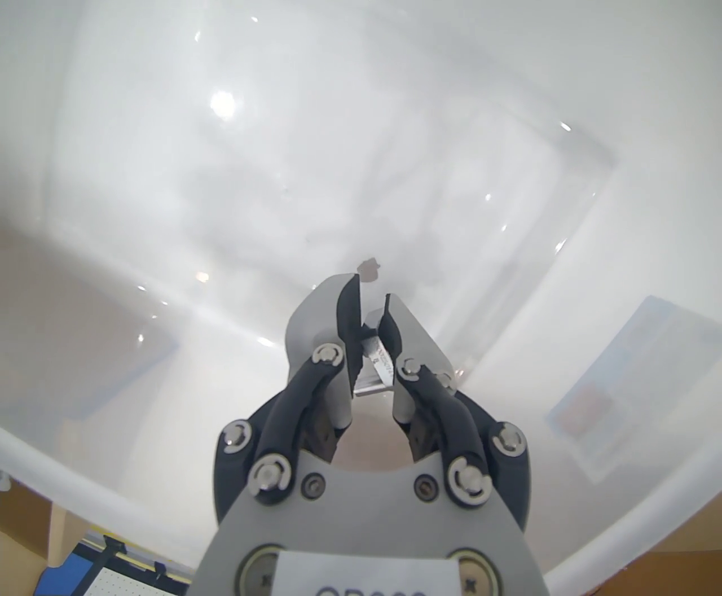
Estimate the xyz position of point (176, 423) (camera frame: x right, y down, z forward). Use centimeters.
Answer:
(-12.7, 9.0, 18.6)

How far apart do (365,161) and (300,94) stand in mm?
40

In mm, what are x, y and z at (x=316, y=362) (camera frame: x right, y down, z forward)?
(-13, 21, 88)

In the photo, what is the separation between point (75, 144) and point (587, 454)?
0.373m

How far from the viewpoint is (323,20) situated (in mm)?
105

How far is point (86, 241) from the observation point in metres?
0.142

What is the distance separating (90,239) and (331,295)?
14.3cm

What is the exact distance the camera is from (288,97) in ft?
0.380

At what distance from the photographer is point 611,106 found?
0.369 feet

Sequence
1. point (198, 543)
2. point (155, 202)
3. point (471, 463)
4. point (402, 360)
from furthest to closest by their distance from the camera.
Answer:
point (198, 543) > point (155, 202) > point (402, 360) > point (471, 463)

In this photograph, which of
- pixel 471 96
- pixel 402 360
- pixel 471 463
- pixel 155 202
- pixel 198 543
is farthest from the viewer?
pixel 198 543

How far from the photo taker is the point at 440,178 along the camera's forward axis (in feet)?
0.412

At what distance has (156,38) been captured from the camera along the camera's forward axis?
108 millimetres

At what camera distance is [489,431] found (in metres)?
0.075

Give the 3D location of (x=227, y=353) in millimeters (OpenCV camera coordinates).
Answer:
(-78, 34, 163)

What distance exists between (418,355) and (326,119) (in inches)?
4.28

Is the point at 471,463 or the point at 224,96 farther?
the point at 224,96

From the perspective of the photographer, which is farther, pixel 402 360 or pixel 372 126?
pixel 372 126

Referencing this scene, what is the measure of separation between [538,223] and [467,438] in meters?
0.116

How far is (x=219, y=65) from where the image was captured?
4.39 inches

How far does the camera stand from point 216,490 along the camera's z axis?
0.064 meters

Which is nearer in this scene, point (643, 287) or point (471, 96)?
point (471, 96)

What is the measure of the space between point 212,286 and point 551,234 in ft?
0.595
